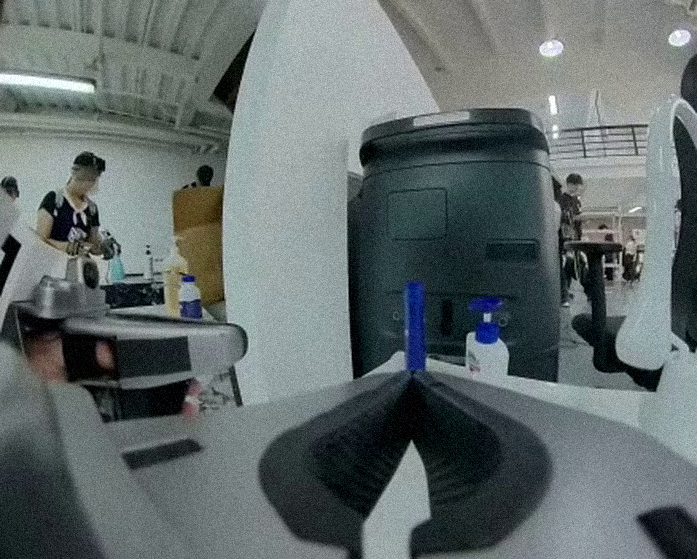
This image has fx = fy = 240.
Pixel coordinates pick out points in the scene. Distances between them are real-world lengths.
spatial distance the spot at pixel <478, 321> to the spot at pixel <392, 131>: 49.4 centimetres.
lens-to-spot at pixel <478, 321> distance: 49.4 centimetres.
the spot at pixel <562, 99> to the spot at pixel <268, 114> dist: 665.2 centimetres.
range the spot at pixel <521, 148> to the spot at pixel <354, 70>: 52.5 centimetres.
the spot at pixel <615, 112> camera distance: 236.4 centimetres.
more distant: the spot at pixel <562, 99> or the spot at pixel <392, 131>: The spot at pixel <562, 99>.
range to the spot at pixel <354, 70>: 56.4 centimetres.
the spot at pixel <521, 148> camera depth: 40.7 centimetres.
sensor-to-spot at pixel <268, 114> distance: 43.2 centimetres.
